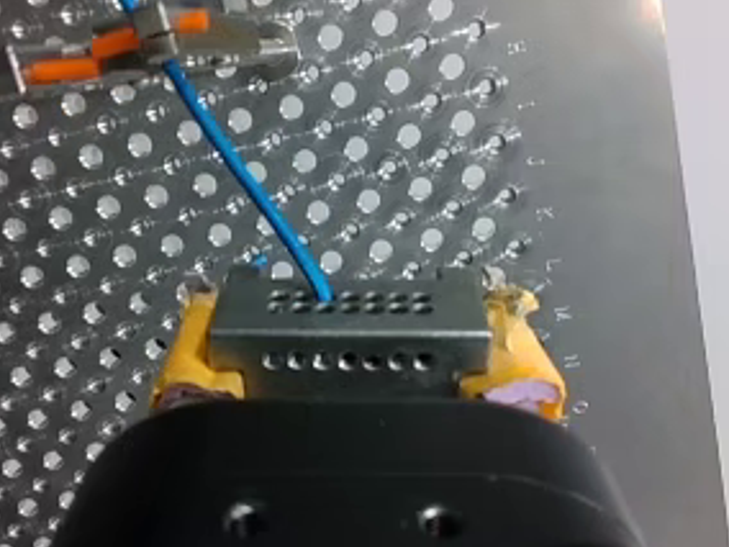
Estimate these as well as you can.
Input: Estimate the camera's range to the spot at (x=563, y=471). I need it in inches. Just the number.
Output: 3.2
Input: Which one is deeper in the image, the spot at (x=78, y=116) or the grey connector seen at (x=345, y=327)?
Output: spot at (x=78, y=116)
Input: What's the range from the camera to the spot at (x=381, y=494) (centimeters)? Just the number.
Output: 7.6
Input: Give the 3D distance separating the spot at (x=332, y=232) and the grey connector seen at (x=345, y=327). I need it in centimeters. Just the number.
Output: 18.3
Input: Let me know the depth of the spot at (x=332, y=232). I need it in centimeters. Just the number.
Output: 29.8
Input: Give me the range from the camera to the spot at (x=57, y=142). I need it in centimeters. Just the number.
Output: 29.6
